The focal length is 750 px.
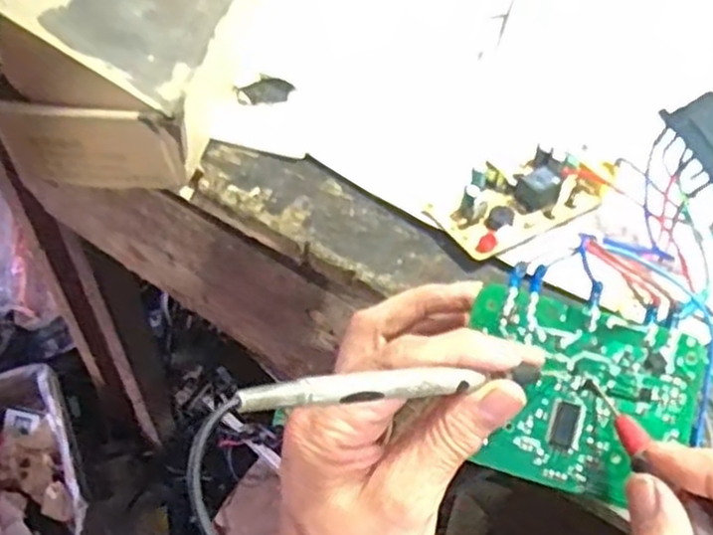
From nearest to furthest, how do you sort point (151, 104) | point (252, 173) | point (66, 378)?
point (151, 104), point (252, 173), point (66, 378)

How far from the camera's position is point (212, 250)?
0.516 metres

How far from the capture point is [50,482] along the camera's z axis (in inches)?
41.00

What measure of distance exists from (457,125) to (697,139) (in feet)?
0.531

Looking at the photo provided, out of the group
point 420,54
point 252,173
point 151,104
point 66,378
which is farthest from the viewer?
point 66,378

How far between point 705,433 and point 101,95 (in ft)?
1.052

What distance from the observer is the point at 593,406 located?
310 mm

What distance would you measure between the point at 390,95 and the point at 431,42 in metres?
0.054

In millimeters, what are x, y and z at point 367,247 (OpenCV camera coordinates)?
(6, -10, 387)

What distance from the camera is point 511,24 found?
516 millimetres

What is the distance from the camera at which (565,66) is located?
0.493 m

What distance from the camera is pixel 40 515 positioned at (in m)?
1.021

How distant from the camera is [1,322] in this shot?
121.8cm

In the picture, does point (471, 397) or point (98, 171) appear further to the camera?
point (98, 171)

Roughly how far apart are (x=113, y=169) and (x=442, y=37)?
0.784 ft

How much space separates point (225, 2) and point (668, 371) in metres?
0.326

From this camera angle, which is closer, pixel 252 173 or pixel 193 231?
pixel 252 173

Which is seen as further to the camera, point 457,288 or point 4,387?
point 4,387

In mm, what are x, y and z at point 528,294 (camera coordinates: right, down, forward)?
(75, 12, 330)

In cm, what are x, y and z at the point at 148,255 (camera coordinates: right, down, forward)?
(-16.5, -1.0, 59.6)

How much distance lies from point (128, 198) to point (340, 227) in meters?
0.227

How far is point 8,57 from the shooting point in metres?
0.379

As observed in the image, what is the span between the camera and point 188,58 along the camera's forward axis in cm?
41.4
